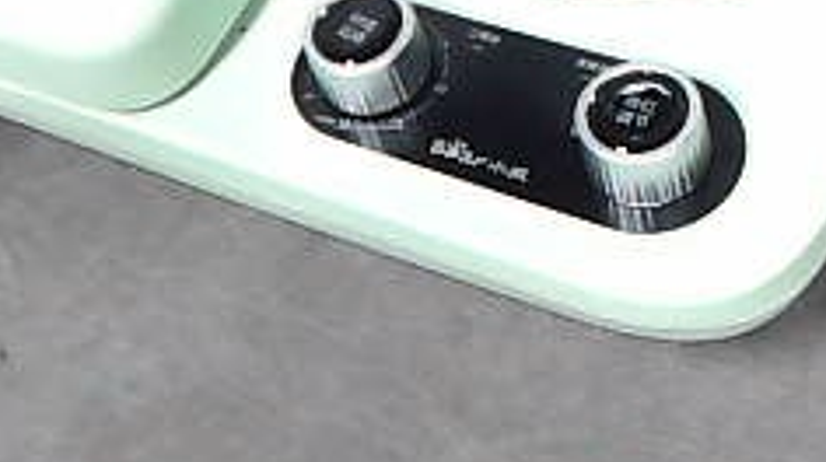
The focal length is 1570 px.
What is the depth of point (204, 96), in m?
0.467
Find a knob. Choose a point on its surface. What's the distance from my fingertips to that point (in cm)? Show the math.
Where the fingertips would meet: at (401, 436), depth ≈ 12.3 cm
Knob: at (645, 131), depth ≈ 40.0 cm
Ahead = object depth - fingertip depth = 40.0 - 12.3 = 27.7 cm
Right of the fingertips ≈ 6.4 cm
Down from the fingertips ≈ -1.1 cm
Total distance = √(ahead² + right² + down²) = √(27.7² + 6.4² + (-1.1)²) = 28.5 cm
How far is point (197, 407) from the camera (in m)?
0.469
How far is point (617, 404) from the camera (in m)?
0.437
